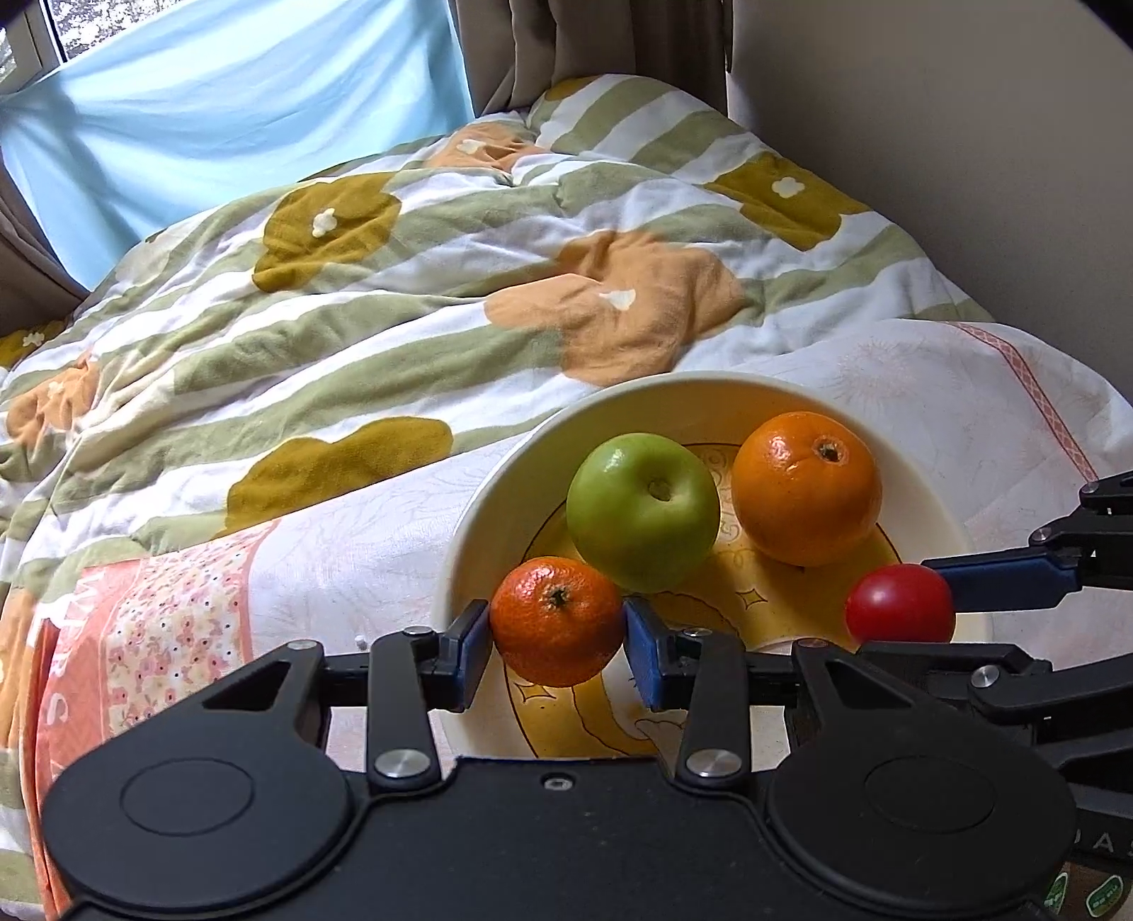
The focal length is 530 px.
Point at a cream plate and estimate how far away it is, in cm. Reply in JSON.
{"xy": [769, 602], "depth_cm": 18.3}
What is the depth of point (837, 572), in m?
0.18
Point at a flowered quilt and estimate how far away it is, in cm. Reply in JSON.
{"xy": [367, 321], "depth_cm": 57.4}
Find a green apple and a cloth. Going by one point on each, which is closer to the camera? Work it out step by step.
Green apple: pixel (643, 500), depth ≈ 15.8 cm
Cloth: pixel (521, 46), depth ≈ 73.4 cm
Comparison: 15.8 < 73.4
Answer: green apple
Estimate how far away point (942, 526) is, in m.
0.16
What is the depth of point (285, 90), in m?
0.83
